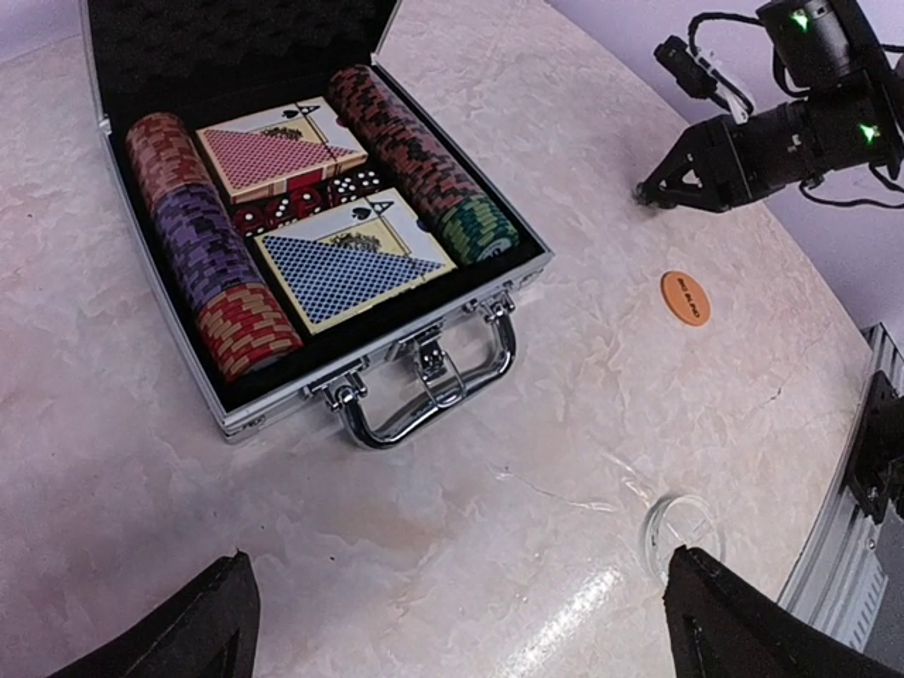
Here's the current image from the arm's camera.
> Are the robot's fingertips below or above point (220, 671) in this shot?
above
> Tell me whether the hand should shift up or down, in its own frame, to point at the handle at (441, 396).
down
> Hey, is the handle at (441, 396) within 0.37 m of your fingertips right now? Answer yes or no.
yes
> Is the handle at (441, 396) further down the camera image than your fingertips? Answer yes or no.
no
